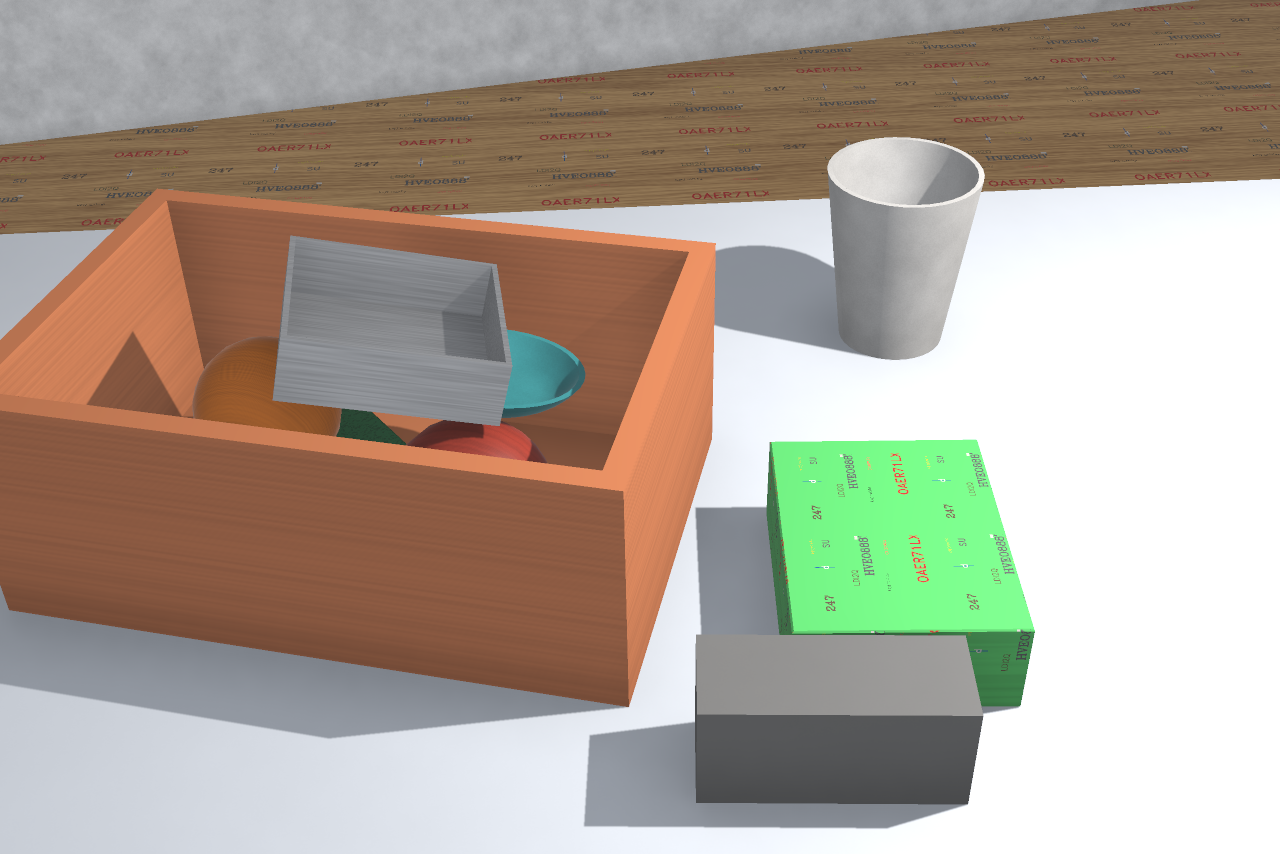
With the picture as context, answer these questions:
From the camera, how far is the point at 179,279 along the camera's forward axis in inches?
31.91

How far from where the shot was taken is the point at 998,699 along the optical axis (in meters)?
0.650

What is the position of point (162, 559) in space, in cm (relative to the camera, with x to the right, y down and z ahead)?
(-21.1, 5.9, 66.7)

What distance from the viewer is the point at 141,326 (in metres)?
0.778

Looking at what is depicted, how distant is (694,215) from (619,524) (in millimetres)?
461

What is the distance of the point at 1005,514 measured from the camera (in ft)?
2.490

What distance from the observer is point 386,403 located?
66.2 centimetres

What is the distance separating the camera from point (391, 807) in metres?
0.614

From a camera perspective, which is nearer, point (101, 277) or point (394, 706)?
point (394, 706)

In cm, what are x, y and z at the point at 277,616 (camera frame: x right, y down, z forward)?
(-16.2, 8.4, 67.2)

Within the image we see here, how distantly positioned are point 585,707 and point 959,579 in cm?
17.1

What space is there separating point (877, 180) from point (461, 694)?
1.317 feet

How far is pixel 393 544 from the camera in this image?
24.81 inches

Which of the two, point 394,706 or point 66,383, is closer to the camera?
point 394,706

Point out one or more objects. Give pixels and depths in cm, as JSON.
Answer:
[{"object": "block", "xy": [835, 719], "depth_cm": 58.3}, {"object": "tray", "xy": [394, 318], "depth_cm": 73.3}]

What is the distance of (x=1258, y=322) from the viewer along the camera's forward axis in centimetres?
90.0

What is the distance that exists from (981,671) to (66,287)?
45.7 cm
